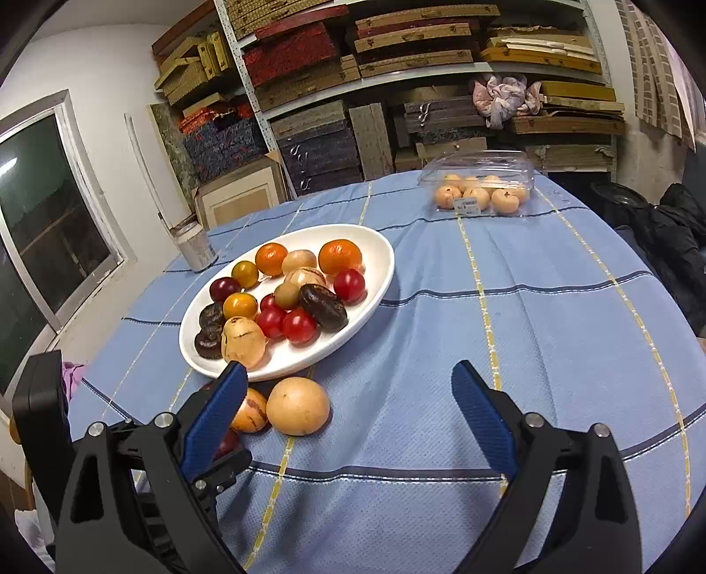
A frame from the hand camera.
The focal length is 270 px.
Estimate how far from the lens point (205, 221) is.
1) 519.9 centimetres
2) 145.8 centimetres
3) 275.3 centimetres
2
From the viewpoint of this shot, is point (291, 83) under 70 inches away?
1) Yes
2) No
1
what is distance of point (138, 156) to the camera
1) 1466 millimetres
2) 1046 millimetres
2
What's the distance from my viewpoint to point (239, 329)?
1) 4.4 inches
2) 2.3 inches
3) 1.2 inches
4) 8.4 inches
4
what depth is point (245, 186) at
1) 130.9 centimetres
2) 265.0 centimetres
1
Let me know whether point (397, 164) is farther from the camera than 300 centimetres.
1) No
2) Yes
1
